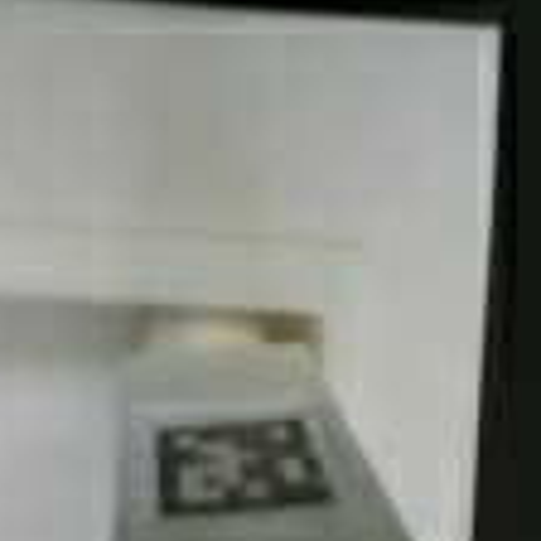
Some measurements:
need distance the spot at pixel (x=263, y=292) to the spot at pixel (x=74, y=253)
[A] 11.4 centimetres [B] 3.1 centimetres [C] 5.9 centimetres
[B]
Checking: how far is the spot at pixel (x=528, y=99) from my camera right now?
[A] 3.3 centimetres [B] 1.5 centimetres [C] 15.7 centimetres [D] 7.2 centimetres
[C]
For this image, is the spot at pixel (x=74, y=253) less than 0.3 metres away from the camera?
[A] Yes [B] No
[A]
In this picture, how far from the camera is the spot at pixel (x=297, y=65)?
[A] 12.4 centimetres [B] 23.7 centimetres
[A]
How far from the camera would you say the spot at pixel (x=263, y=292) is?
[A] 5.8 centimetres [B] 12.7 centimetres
[B]
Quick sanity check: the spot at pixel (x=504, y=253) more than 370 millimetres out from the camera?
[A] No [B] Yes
[A]
